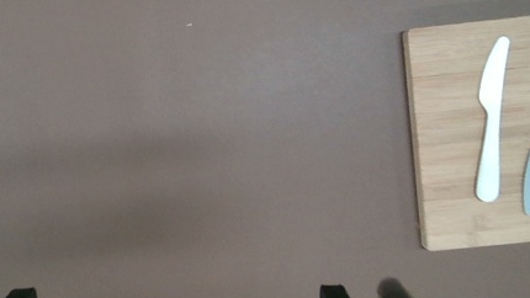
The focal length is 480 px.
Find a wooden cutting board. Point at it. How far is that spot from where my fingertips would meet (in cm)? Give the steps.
Where the fingertips would meet: pixel (178, 293), depth ≈ 16.4 cm
Wooden cutting board: pixel (444, 56), depth ≈ 50.4 cm
Forward = object depth - fingertip depth = 50.4 - 16.4 = 34.0 cm
Right of the fingertips ≈ 25.9 cm
Down from the fingertips ≈ -12.8 cm
Straight-line distance = sqrt(forward^2 + right^2 + down^2) = sqrt(34.0^2 + 25.9^2 + (-12.8)^2) = 44.6 cm
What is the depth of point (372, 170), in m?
0.52
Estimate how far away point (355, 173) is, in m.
0.52
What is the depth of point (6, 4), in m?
0.53
